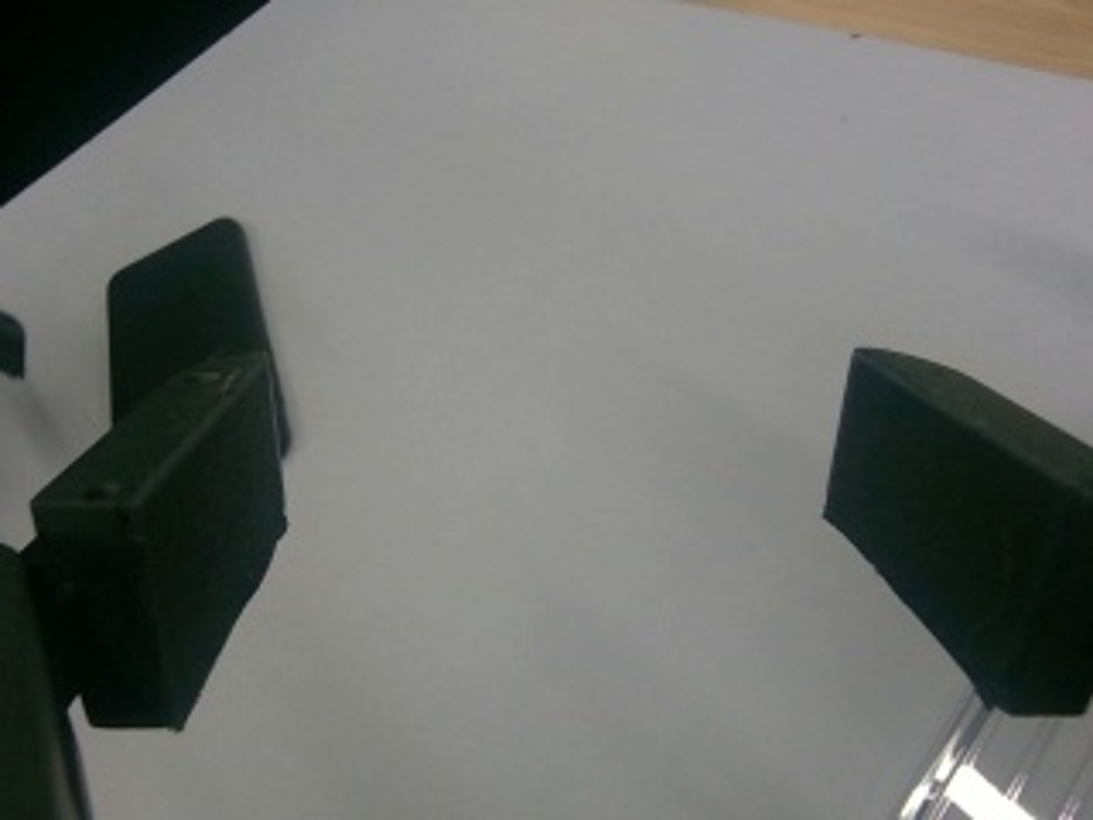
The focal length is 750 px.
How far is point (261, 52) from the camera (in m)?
0.499
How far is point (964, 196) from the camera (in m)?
0.266
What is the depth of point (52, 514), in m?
0.069
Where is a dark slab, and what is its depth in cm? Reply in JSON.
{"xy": [182, 316], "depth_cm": 34.5}
